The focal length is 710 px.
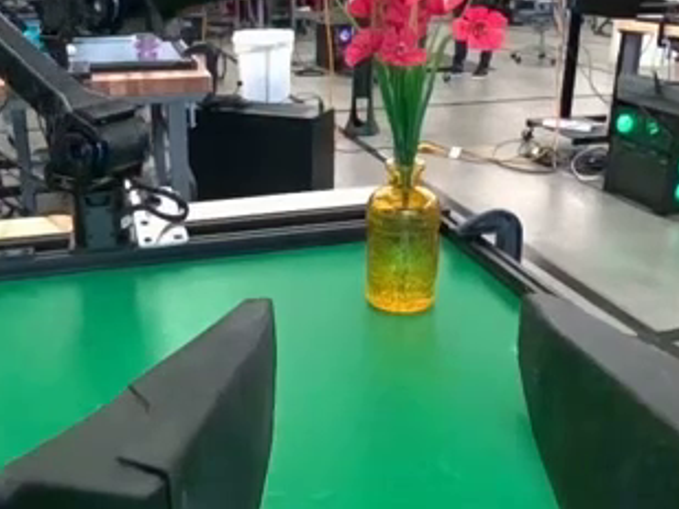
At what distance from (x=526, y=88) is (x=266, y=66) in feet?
7.390

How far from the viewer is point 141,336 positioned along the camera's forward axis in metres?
0.592

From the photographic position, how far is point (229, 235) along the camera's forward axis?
0.768 metres

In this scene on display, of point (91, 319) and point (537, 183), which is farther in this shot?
point (537, 183)

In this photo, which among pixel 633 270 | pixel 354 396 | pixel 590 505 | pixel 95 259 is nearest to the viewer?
pixel 590 505

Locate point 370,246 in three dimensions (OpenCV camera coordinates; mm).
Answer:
(26, -7, 626)

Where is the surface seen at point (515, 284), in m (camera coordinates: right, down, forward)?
(0.163, 0.027, 0.673)

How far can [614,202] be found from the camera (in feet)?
11.435

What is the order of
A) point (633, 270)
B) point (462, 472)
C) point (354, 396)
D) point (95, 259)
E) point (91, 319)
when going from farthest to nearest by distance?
1. point (633, 270)
2. point (95, 259)
3. point (91, 319)
4. point (354, 396)
5. point (462, 472)

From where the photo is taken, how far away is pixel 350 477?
0.437 metres

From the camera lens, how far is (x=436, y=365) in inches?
21.78

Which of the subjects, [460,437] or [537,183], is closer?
[460,437]

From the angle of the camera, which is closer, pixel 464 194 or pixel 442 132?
pixel 464 194

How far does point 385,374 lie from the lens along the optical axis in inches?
21.37

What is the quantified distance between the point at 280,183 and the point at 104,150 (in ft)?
6.954

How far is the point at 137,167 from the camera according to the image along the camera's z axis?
70.1cm

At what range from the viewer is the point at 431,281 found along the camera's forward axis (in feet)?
2.085

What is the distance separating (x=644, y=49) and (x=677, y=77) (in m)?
0.231

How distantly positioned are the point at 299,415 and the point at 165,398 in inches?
16.96

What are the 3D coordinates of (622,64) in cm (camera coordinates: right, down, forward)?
(144.8, -97.4, 363.1)

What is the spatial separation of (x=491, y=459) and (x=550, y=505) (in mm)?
48

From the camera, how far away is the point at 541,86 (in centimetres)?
558.8

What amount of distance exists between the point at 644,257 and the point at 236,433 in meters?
3.088
